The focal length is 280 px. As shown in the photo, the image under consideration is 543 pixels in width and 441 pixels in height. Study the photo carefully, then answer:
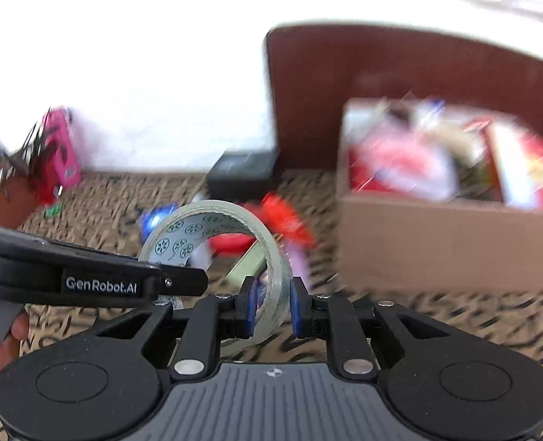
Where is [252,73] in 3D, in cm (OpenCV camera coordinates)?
(-3.1, -24.2, 43.2)

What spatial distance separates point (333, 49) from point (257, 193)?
24.6cm

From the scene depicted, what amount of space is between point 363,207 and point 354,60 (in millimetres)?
283

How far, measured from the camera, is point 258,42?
397 mm

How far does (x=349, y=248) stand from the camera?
24.3cm

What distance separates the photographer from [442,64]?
1.085 feet

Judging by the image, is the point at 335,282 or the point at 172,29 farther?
the point at 172,29

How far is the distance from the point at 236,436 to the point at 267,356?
8.08 inches

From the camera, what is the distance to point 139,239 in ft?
1.22

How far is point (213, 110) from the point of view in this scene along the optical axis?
0.49 meters

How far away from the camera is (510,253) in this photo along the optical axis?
197 mm

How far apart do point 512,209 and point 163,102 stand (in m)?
0.56

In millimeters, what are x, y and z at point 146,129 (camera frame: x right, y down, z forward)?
(-260, -187, 535)

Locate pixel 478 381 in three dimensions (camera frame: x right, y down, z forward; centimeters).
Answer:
(4.4, 3.5, 4.2)

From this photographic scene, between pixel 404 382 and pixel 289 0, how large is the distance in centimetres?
47.3

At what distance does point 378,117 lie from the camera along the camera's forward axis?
0.28 meters

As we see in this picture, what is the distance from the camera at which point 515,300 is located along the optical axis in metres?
0.21

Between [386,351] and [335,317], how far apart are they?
1.9 cm

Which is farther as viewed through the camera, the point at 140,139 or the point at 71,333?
the point at 140,139

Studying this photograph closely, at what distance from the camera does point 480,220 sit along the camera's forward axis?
18.7 centimetres

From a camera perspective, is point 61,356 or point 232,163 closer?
point 61,356

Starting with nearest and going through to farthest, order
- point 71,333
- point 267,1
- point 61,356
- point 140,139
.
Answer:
point 61,356, point 71,333, point 267,1, point 140,139

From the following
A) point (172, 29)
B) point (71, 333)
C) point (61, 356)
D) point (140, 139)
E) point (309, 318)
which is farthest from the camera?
point (140, 139)
